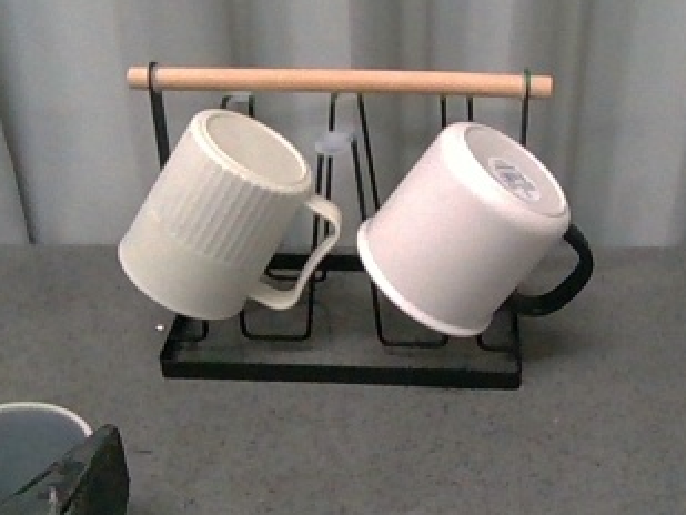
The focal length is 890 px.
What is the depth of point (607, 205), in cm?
71.4
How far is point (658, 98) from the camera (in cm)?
65.5
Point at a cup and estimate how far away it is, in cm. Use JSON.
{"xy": [225, 200], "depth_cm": 47.0}
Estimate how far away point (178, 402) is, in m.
0.537
